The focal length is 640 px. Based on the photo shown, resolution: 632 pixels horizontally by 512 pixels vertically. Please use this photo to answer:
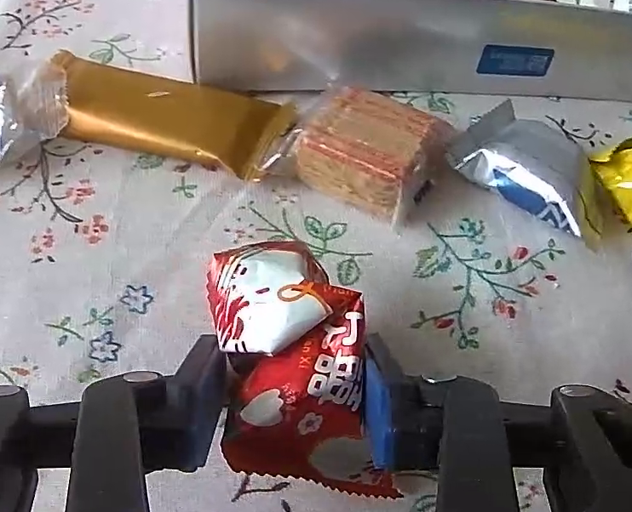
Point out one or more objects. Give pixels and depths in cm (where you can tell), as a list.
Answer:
- small silver pouch (525, 169): 19.5 cm
- red-and-white snack packet (295, 358): 13.3 cm
- clear-wrapped wafer block (364, 153)
- gold bar (168, 118): 21.2 cm

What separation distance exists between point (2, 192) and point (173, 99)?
6.9cm

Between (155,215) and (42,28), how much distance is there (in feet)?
0.426

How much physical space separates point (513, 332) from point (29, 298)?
0.466 ft

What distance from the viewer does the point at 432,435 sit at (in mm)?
98

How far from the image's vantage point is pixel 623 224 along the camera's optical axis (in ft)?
0.682

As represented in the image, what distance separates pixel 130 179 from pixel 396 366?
0.413 feet

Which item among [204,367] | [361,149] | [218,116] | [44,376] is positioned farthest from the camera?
[218,116]

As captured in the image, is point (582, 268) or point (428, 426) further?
point (582, 268)

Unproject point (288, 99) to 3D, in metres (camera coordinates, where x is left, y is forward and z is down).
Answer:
(0.010, 0.235, -0.059)

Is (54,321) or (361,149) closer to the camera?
(54,321)

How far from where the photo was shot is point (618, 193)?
201 mm

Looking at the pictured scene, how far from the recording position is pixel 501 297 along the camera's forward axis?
186mm

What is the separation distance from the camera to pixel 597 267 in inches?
7.69

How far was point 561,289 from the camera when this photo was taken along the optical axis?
0.189 meters

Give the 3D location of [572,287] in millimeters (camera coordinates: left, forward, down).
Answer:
(-81, 190, 11)

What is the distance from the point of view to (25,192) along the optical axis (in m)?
0.199

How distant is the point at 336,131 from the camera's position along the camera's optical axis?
199 millimetres
